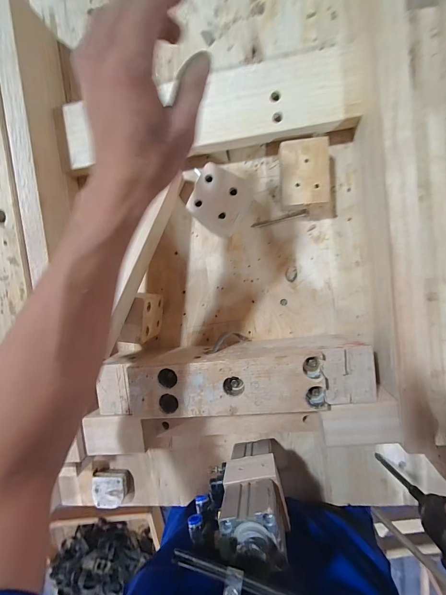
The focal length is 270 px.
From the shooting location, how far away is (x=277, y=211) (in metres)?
0.368

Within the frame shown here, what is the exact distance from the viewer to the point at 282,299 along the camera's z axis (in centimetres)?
37.8

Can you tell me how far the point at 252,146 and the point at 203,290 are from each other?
20.6cm

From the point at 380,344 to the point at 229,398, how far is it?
0.638ft

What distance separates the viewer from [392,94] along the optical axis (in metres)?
0.267

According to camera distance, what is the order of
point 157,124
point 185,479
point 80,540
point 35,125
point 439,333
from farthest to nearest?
point 80,540
point 185,479
point 35,125
point 439,333
point 157,124

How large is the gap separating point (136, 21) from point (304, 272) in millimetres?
296

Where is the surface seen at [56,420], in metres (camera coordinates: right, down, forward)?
(-0.122, 0.090, 0.200)

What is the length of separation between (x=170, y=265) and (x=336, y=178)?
25.4 centimetres

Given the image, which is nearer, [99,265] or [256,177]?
[99,265]

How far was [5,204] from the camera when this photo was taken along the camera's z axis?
32.3cm

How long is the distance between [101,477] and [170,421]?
15.5 centimetres

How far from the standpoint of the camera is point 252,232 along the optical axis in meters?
0.375

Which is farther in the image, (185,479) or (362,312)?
(185,479)

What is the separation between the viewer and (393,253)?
280 mm

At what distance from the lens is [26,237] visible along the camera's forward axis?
1.070 feet

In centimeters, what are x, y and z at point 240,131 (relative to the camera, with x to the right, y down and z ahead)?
(2.2, -20.2, 33.1)

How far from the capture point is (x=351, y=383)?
1.005ft

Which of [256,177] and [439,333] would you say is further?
[256,177]

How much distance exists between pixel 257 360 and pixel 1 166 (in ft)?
1.224

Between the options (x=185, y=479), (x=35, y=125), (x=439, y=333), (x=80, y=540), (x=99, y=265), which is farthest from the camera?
(x=80, y=540)

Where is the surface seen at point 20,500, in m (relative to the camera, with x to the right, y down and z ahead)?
(-0.130, 0.130, 0.174)

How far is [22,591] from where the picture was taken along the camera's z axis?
152mm
